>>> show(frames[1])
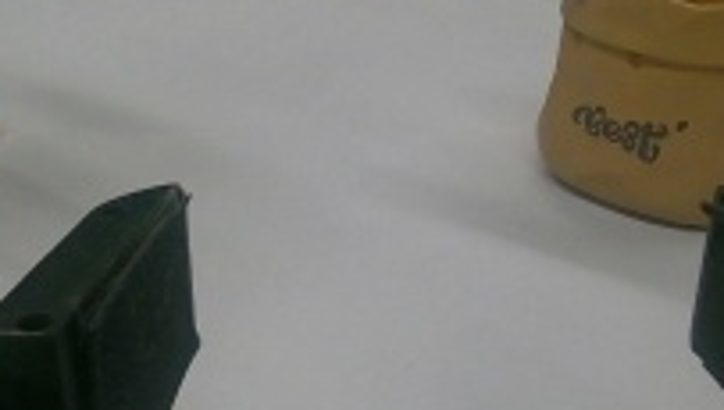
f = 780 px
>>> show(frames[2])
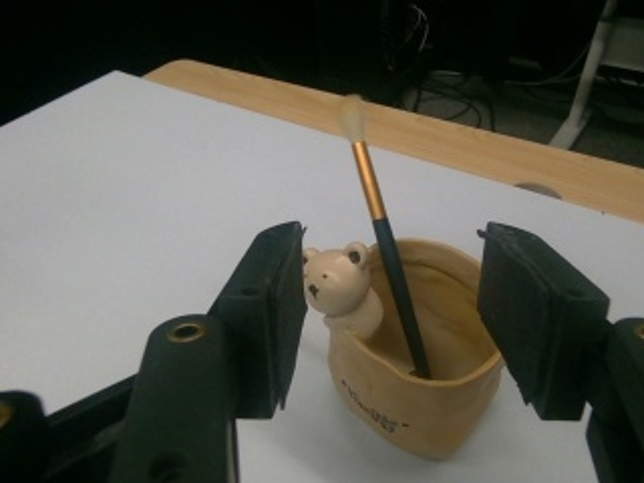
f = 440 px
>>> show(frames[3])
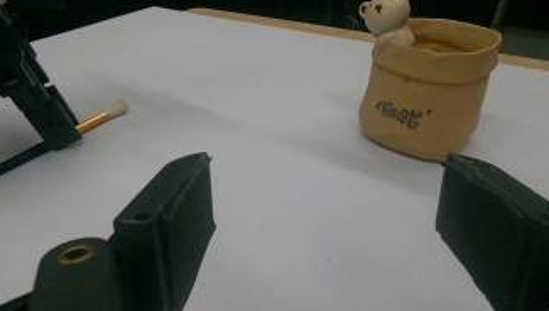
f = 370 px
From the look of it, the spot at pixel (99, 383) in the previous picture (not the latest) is 10.4 inches from the camera.
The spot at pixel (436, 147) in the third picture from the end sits 12.4 inches from the camera.
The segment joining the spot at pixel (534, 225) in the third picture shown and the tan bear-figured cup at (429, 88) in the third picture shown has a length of 6.7 inches.
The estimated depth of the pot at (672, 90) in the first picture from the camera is 9.0 inches.
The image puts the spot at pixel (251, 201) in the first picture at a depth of 11.5 inches.
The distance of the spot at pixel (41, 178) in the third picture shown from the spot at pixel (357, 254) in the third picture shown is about 8.9 inches.
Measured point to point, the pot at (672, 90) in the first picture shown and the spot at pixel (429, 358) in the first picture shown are 4.2 inches apart.
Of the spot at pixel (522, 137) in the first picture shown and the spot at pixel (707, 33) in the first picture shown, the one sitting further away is the spot at pixel (522, 137) in the first picture shown.
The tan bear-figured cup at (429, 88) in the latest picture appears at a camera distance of 8.6 inches.
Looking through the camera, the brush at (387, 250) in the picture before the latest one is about 7.7 inches away.
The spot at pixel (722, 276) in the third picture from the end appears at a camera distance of 3.7 inches.
